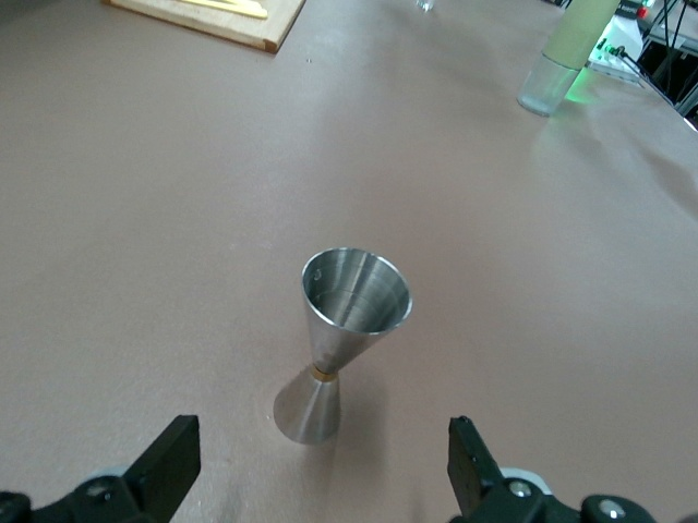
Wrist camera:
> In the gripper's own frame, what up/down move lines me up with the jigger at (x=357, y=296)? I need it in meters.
0.044 meters up
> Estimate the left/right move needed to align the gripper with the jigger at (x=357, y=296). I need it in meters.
0.012 meters right
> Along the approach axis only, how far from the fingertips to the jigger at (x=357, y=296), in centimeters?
3.9 centimeters
